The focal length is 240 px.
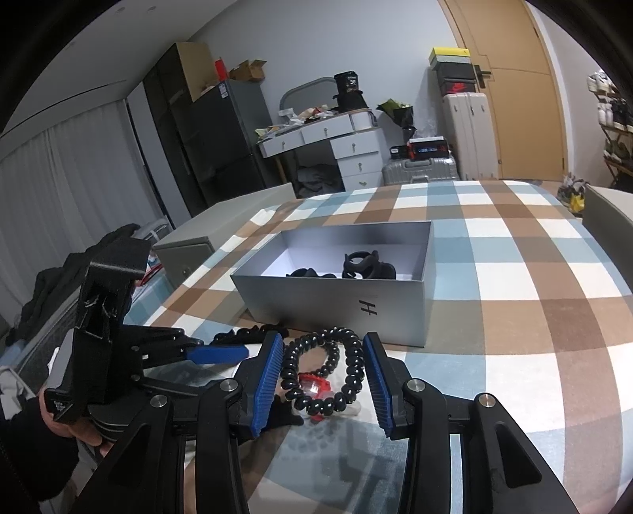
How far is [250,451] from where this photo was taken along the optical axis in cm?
13.6

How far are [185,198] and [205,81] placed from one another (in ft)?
4.69

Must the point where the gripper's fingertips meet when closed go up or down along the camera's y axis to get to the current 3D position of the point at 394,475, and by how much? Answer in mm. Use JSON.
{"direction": "down", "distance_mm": 80}

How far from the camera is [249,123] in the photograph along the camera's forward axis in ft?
5.82

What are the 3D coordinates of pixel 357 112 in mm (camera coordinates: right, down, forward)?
(238, -1136, 1423)

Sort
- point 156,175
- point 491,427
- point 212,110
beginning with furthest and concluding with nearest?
point 156,175
point 212,110
point 491,427

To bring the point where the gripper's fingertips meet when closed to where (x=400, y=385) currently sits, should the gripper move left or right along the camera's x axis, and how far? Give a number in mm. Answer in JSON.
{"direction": "right", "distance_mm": 26}

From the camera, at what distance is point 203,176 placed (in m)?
2.24

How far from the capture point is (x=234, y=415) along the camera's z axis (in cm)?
6.4

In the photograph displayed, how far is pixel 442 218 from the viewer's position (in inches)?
13.72

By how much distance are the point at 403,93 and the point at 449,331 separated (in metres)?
2.11

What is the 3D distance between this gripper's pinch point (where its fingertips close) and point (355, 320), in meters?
0.06

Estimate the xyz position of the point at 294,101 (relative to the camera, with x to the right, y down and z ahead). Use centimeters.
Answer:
(-26.3, -157.6, 180.6)

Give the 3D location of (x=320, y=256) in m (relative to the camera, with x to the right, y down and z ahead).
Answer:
(-0.004, -0.022, 0.294)

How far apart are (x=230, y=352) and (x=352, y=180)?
1.75 meters

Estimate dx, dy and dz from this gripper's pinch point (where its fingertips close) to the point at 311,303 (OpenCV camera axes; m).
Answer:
(-0.011, -0.013, 0.071)

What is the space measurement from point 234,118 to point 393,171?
139.9cm

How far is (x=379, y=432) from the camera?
13.0 centimetres

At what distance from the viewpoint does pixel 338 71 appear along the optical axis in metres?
1.56

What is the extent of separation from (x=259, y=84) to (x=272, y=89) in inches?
6.81

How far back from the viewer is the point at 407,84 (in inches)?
57.07

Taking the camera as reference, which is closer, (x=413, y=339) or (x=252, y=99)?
(x=413, y=339)

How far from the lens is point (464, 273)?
0.753 feet

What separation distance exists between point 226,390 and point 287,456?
10.1cm

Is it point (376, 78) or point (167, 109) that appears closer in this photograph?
point (376, 78)

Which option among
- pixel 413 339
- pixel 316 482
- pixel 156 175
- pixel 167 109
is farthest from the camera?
pixel 156 175

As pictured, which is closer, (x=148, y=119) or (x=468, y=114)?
(x=468, y=114)
